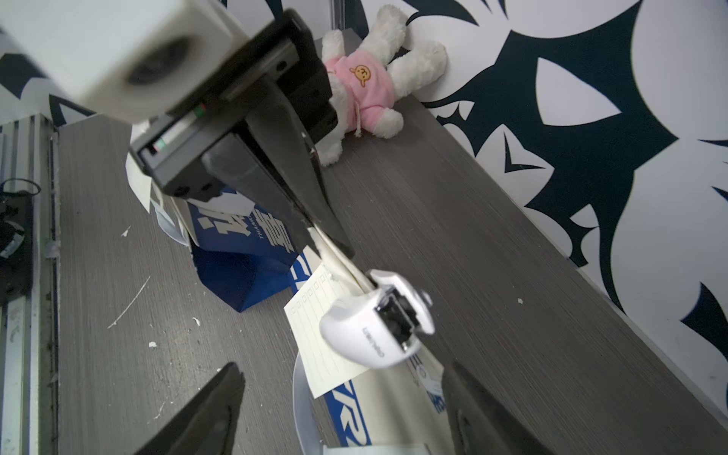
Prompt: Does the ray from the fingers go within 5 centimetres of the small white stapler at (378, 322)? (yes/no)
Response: Yes.

